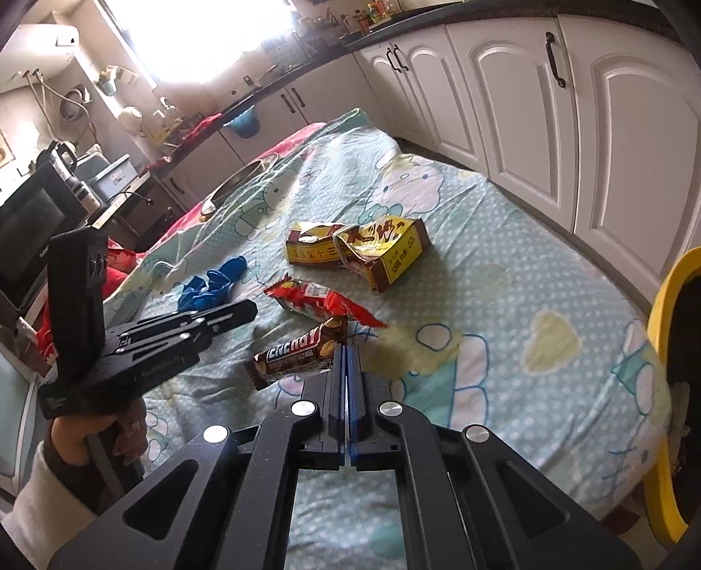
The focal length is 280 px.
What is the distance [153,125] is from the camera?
1335mm

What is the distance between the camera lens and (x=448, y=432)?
0.07m

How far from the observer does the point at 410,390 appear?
136mm

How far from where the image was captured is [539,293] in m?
0.13

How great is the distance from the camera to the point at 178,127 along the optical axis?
4.364ft

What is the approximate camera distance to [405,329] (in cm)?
16.0

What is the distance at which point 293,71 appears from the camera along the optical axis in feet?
3.65

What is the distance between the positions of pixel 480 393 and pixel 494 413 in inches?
0.50

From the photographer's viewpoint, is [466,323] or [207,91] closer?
[466,323]

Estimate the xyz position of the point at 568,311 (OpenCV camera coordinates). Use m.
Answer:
(0.119, 0.014, 0.117)

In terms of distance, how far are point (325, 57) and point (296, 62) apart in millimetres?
488

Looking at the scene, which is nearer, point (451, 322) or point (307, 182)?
point (451, 322)

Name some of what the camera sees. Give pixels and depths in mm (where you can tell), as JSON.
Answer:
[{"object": "cloth", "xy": [484, 240], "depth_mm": 171}, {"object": "yellow bin", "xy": [661, 313]}, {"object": "brown bar wrapper", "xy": [298, 355], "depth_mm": 137}]

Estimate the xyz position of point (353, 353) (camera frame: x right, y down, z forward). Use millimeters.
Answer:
(1, 29, 116)

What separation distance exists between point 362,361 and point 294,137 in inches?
23.45

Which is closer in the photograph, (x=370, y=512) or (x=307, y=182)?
(x=370, y=512)

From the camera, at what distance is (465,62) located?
56.3cm

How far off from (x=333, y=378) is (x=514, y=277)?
0.394ft
